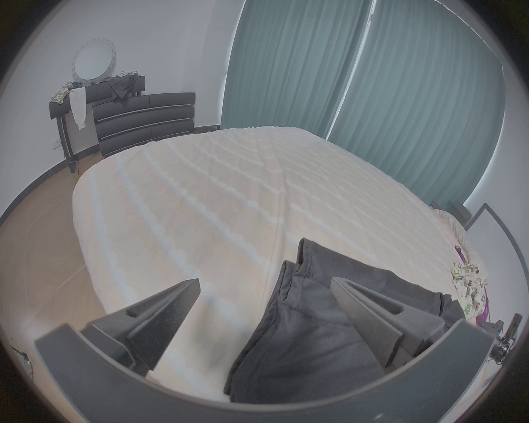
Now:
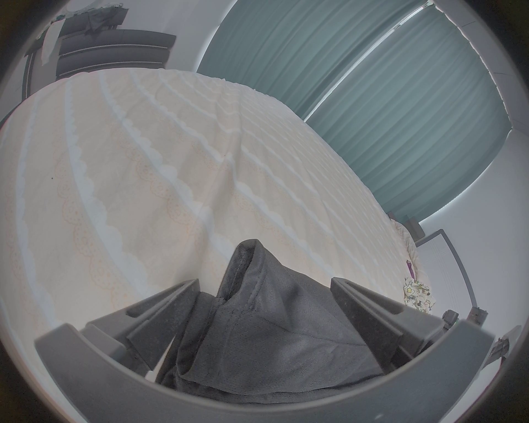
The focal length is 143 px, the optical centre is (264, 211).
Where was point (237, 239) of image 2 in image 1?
[298, 234]
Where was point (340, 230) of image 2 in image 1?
[370, 225]
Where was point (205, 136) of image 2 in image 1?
[262, 179]
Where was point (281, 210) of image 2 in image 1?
[321, 216]
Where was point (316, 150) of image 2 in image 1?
[342, 164]
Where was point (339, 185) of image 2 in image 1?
[368, 189]
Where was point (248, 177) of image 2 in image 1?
[296, 200]
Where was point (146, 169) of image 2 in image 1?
[240, 204]
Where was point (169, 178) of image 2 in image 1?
[254, 207]
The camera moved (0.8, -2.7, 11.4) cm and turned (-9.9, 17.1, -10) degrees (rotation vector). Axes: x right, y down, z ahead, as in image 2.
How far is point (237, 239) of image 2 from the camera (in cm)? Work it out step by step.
Match in image 1: (298, 234)
Lens distortion: small
Without the rotation = (298, 234) rotated by (9.9, -17.1, 10) degrees = (252, 210)
Disparity in y = 210 - 239 = -29 px
Pixels from centre = 210 - 211 = -1 px
Depth = (focal length * move down - pixels from centre * move ahead) / disparity = (143 * (-2.7) - (-1) * 11.4) / (-29) = (-386.1 - (-11.4)) / (-29) = -374.7 / (-29) = 12.9 cm
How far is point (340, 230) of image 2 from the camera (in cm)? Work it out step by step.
Match in image 1: (370, 225)
Lens distortion: too large to triangulate
Depth by eye ≈ 27.7 cm
